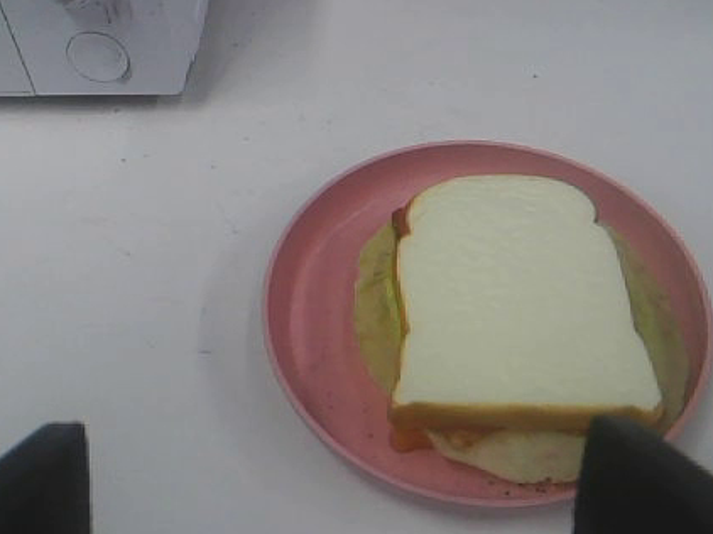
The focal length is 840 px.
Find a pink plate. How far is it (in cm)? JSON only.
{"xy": [311, 345], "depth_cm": 41.5}
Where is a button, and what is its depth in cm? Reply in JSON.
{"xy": [98, 56], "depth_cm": 50.1}
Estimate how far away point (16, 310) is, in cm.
44.3
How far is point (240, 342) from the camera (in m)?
0.424
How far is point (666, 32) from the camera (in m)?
0.576
